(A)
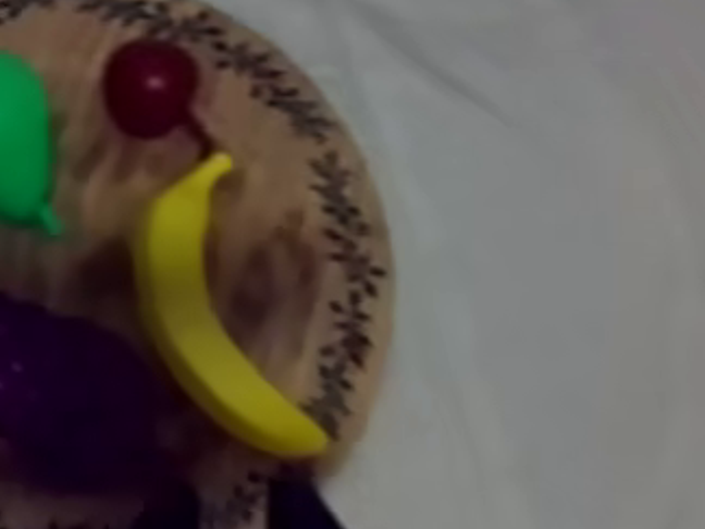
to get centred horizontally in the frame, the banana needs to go right.
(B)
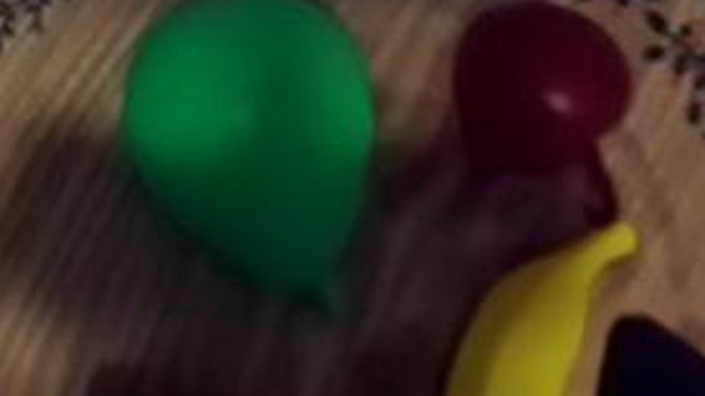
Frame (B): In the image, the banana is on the right.
